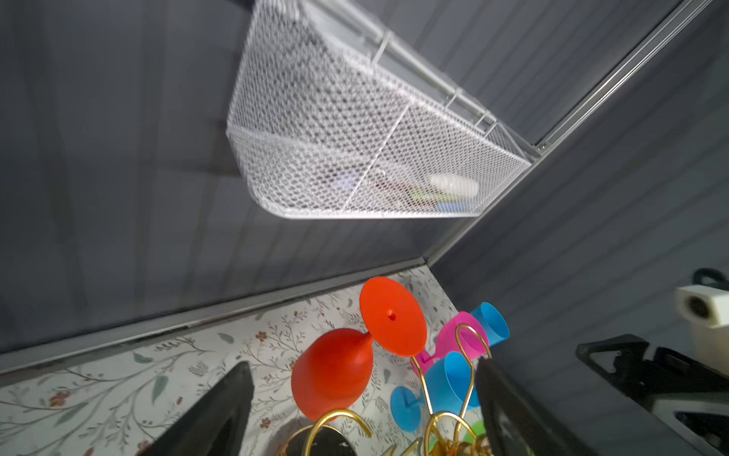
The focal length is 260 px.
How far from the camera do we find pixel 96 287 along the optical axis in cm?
31.4

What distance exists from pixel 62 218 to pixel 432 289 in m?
0.81

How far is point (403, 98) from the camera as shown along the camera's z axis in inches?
6.19

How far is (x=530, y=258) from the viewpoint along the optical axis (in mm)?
745

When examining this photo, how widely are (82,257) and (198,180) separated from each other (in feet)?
0.48

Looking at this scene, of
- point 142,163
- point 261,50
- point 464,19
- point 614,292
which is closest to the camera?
point 261,50

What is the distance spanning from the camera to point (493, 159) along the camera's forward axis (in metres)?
0.29

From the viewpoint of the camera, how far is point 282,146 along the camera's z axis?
158mm

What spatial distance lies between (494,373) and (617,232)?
776mm

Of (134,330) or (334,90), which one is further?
(134,330)

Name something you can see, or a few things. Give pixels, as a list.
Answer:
- glass (334, 371)

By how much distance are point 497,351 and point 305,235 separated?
0.73m

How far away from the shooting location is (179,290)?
398 millimetres

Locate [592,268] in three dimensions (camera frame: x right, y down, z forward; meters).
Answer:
(0.578, 0.095, 0.648)

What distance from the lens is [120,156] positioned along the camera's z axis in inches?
8.78

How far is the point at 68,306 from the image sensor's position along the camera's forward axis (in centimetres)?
31.4

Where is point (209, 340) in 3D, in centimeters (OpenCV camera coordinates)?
(-25.5, 17.1, 41.7)

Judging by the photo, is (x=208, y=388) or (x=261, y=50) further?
(x=208, y=388)
